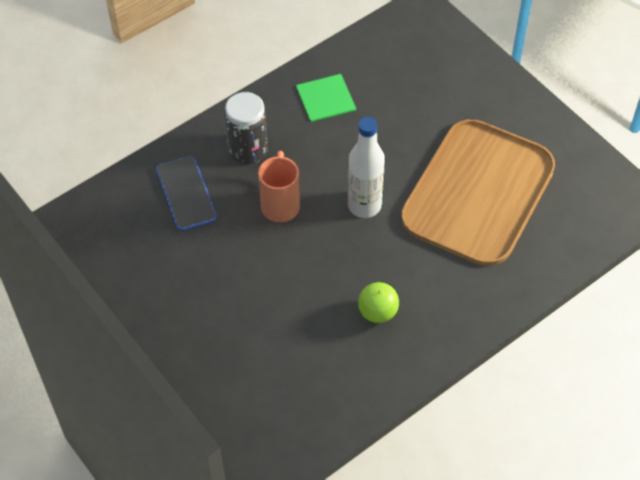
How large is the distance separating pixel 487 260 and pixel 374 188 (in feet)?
0.764

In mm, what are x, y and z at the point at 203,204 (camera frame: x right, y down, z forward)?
(-209, -64, 2316)

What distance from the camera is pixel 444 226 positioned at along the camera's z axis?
2.294 meters

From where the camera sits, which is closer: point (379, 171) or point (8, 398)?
point (379, 171)

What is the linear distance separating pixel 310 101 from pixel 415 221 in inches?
13.11

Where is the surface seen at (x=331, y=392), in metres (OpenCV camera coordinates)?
(0.019, 0.250, 2.119)

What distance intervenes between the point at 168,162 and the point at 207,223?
0.500 feet

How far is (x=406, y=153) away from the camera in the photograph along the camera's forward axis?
2.388 meters

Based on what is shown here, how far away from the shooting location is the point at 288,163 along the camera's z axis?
2.261 metres

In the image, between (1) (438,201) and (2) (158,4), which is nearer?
(1) (438,201)

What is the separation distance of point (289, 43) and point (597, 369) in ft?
4.233

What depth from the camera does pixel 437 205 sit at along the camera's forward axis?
231.9 cm

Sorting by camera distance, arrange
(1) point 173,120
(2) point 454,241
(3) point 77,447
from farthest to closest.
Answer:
(1) point 173,120 > (3) point 77,447 > (2) point 454,241

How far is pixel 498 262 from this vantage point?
225.0 centimetres

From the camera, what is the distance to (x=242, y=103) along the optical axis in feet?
7.511

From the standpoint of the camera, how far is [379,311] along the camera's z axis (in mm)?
2145

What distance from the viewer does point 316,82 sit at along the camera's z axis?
2.476 metres

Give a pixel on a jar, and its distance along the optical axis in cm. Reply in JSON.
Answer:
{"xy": [246, 128], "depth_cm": 228.2}

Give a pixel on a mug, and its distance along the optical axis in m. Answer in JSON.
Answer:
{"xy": [279, 188], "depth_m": 2.220}
